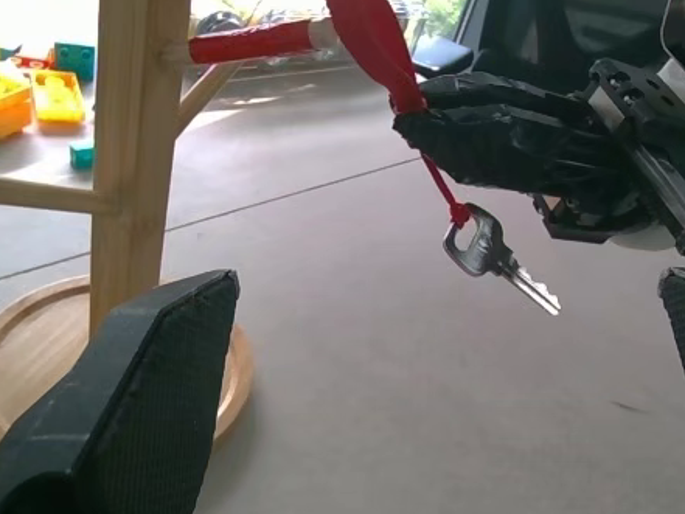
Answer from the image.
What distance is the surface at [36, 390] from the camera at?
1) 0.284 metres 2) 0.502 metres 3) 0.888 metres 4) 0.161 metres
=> 1
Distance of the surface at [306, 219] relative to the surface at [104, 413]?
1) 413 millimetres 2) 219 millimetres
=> 1
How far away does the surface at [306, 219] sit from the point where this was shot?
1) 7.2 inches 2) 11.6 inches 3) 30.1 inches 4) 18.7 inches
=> 4
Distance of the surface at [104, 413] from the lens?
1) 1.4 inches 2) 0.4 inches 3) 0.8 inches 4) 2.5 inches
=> 4
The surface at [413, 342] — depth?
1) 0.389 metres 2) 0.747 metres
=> 1
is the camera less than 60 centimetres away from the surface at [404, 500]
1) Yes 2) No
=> 1
